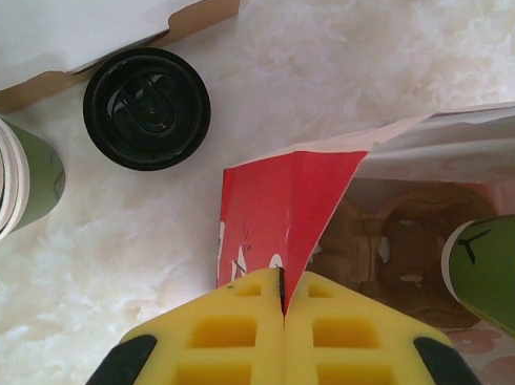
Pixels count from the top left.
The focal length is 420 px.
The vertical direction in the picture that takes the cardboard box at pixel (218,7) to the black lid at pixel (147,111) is down.
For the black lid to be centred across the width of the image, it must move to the right.
